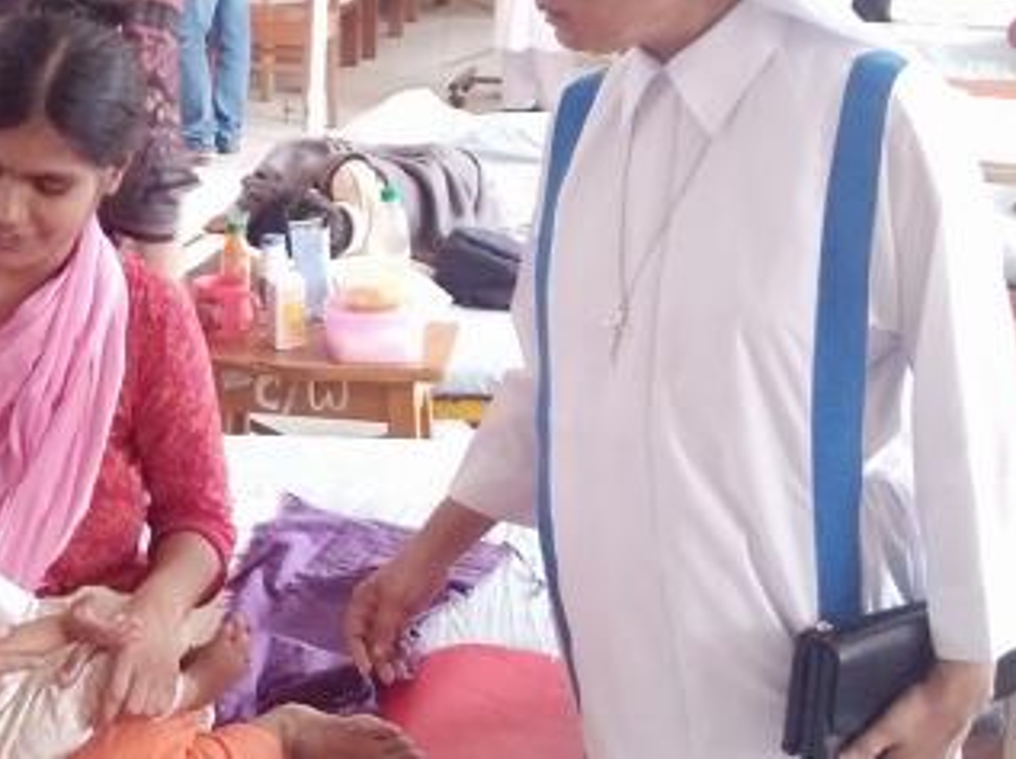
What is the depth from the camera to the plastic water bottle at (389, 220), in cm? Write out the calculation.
Edge pixels: (386, 181), (379, 256)
Real span across the line of sight: about 16.1 cm
Span in the image = sqrt((386 - 379)^2 + (256 - 181)^2) = 75 px
Focal length: about 1690 px
Depth = focal length * real span / span in the image = 1690 * 16.1 / 75 = 362.8 cm
